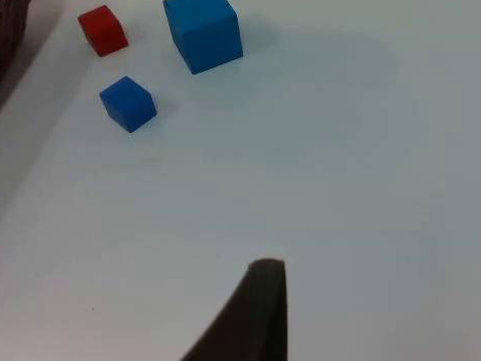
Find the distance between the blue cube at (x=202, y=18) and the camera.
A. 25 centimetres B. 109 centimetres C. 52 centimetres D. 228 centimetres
C.
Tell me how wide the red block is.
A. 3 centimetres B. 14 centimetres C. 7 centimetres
A.
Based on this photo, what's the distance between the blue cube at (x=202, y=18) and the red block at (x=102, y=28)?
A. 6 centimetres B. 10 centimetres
B.
